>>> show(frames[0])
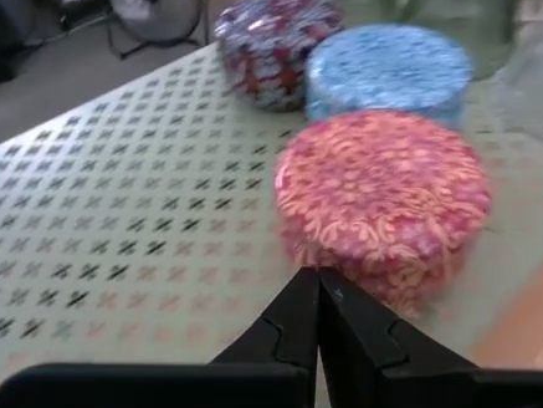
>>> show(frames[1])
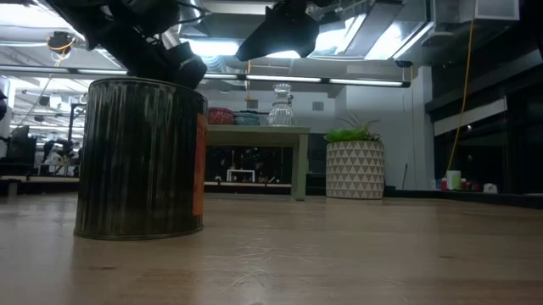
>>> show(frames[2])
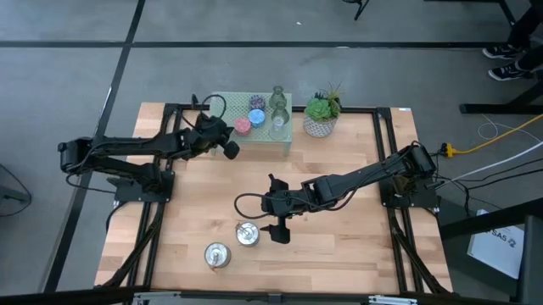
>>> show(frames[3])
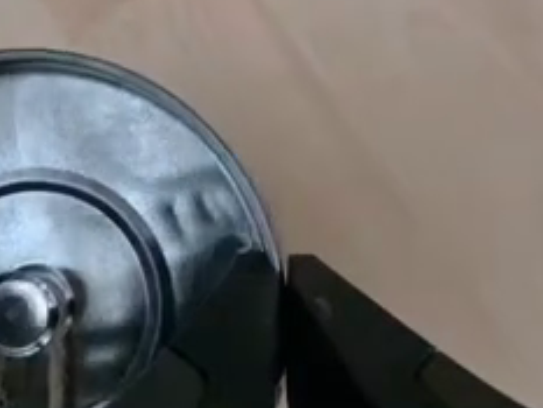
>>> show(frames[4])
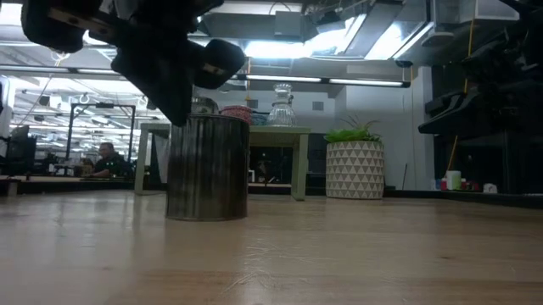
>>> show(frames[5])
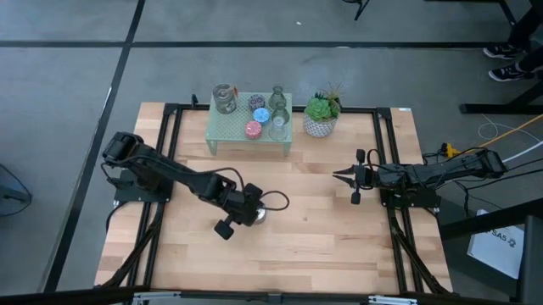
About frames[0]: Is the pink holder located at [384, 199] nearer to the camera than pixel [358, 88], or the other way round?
the pink holder located at [384, 199]

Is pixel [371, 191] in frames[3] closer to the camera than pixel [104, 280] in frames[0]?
no

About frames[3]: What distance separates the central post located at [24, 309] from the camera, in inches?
5 inches

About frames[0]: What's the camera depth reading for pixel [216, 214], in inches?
7 inches

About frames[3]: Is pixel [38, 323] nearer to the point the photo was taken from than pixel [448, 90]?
yes

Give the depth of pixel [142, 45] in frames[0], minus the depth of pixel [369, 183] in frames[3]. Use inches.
89 inches

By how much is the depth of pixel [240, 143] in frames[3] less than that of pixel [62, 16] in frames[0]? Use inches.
105 inches

